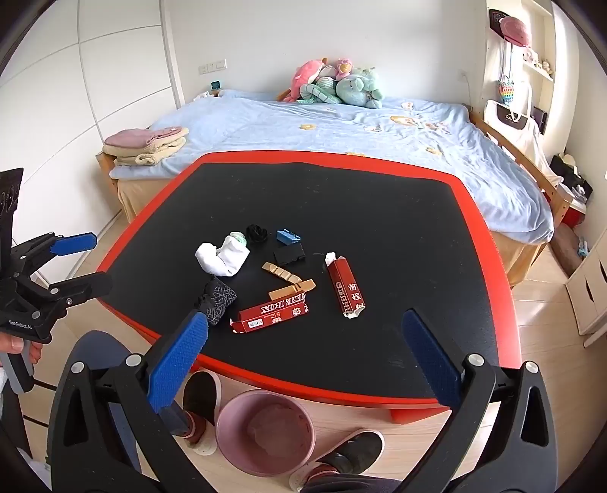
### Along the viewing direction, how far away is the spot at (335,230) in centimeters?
36.7 cm

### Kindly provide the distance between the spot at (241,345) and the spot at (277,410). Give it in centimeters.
43.9 cm

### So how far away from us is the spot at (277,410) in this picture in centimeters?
52.5 cm

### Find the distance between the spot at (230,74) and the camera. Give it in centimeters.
138.9 cm

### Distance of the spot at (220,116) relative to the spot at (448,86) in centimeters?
148.5 cm

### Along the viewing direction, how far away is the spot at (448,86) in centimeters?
108.1 cm

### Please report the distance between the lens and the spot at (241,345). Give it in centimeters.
24.5 cm

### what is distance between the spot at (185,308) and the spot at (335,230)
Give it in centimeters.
25.1 cm

